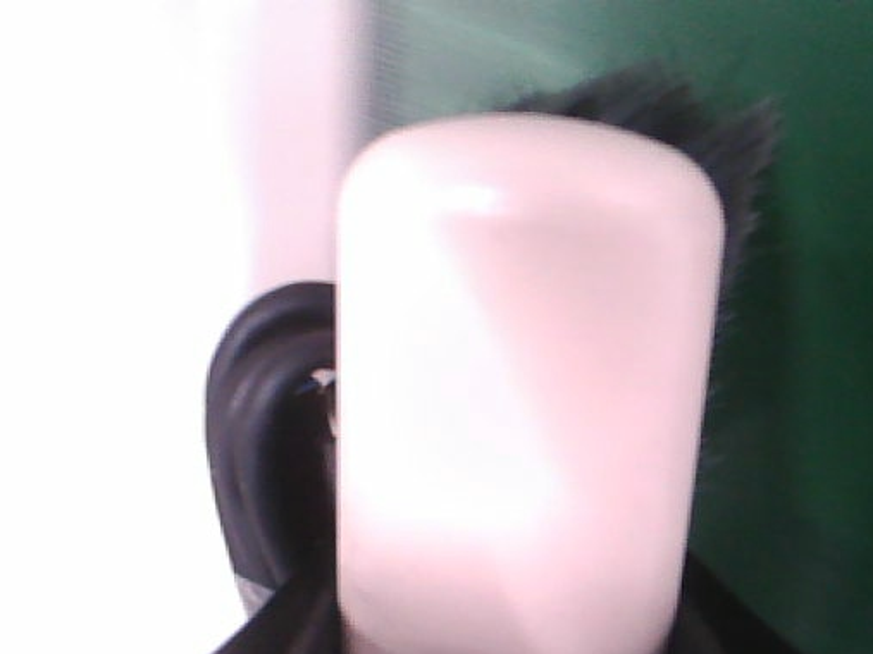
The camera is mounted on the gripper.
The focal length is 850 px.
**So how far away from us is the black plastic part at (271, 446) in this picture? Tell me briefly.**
Along the camera's viewing axis, the black plastic part at (271, 446) is 0.123 m out.

